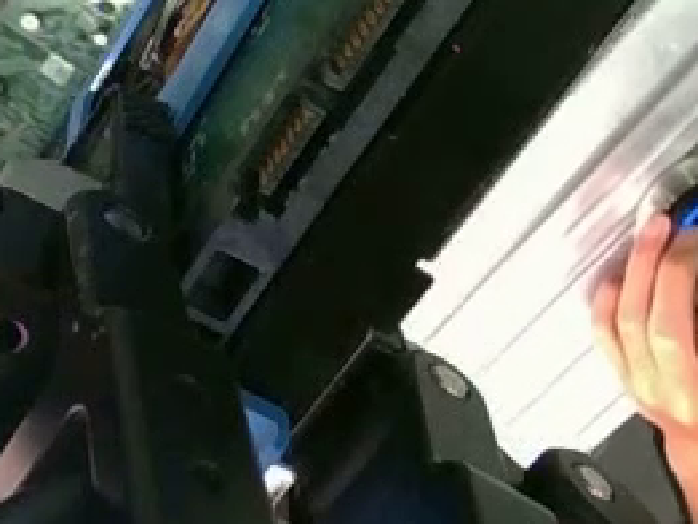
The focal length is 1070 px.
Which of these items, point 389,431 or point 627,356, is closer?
point 389,431

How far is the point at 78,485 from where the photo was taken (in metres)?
0.081

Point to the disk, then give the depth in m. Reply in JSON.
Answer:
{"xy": [378, 1], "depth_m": 0.113}

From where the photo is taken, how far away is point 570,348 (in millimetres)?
628

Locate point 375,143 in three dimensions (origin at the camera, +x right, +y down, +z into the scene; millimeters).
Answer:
(3, -13, 118)

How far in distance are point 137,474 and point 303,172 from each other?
52 millimetres

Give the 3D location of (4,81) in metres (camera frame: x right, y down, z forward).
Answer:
(-0.160, -0.084, 0.476)

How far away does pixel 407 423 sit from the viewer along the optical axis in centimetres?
12.5

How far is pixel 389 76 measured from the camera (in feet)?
0.377

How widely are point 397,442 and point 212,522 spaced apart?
5.2 cm

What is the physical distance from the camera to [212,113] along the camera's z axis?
141 mm

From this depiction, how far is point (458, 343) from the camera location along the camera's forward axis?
0.616 metres

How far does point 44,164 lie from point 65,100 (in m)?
0.378

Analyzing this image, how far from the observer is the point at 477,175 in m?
0.121

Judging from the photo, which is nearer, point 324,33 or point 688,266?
point 324,33

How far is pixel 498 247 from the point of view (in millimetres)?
587

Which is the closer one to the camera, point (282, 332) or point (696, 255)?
point (282, 332)
